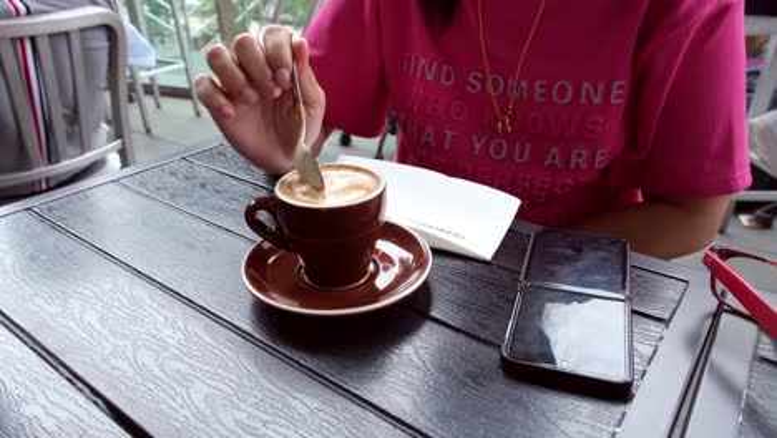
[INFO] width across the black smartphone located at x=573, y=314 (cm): 8.3
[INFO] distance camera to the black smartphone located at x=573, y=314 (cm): 57.1
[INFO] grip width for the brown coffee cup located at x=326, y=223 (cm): 9.0
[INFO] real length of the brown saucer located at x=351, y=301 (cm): 14.1
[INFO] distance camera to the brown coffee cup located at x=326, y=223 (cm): 56.6
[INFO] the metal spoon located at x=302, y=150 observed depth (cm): 65.6
